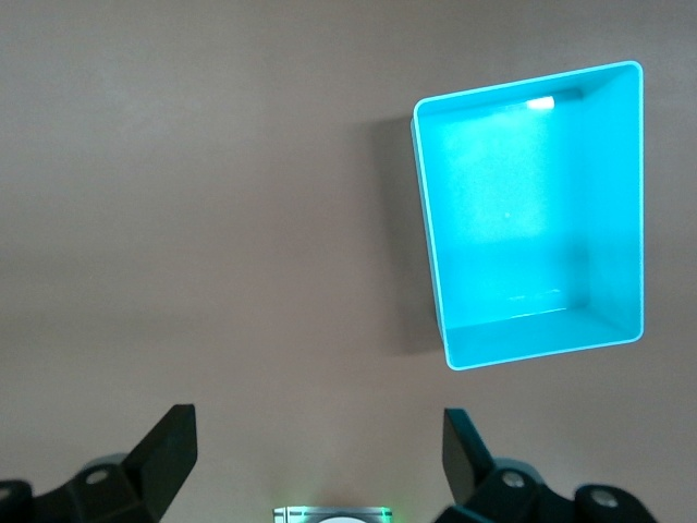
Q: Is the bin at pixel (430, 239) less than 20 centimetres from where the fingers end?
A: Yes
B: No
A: B
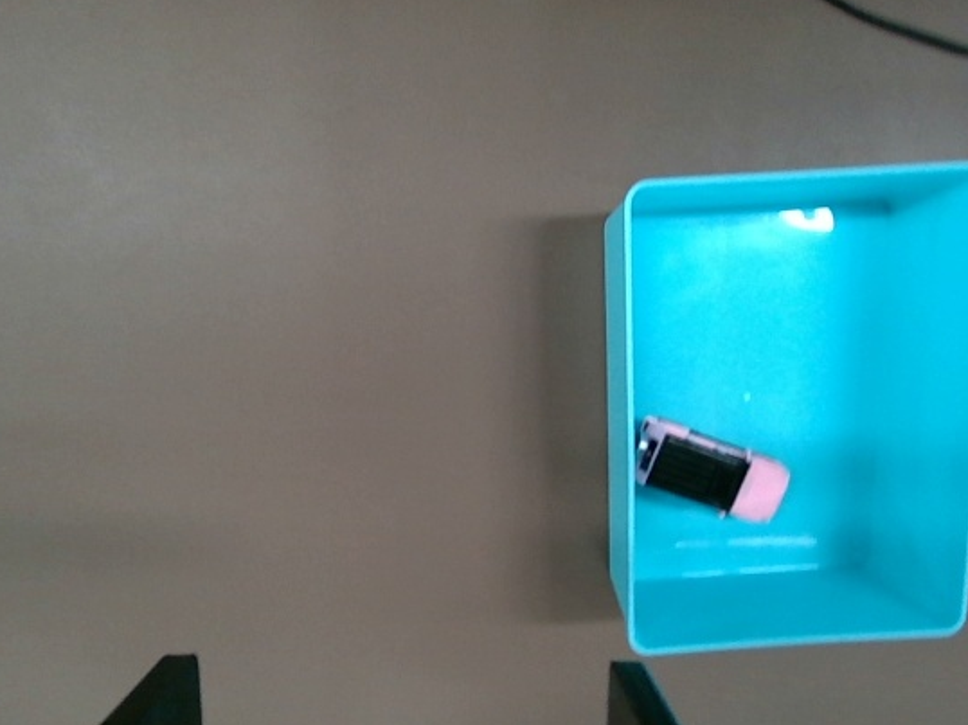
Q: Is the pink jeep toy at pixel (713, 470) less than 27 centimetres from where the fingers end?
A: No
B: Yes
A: A
